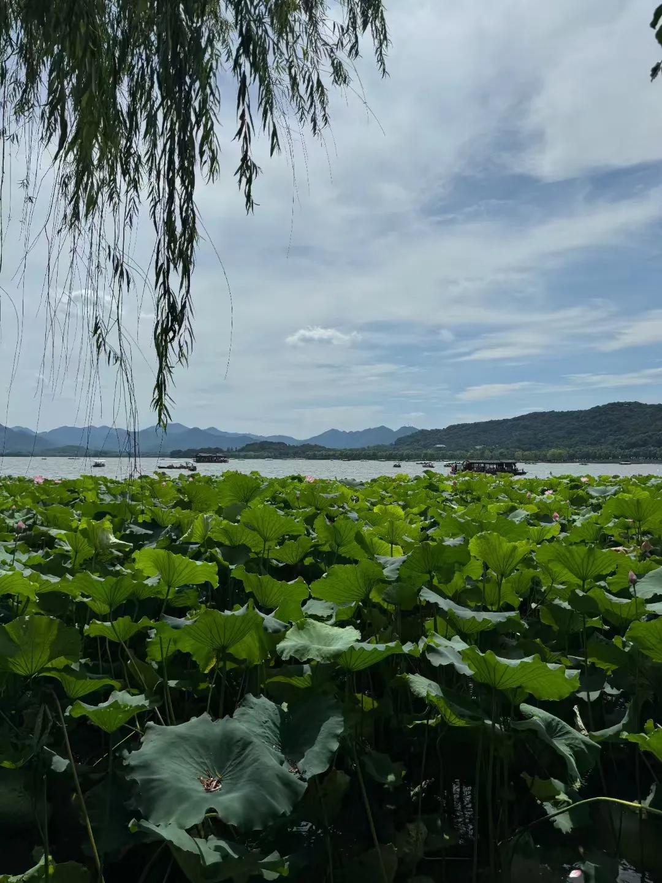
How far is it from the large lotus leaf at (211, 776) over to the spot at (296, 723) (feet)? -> 0.9
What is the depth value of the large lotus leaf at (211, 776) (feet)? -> 7.7
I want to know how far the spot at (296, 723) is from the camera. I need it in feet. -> 7.9
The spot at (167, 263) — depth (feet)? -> 8.8
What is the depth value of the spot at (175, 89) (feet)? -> 8.7
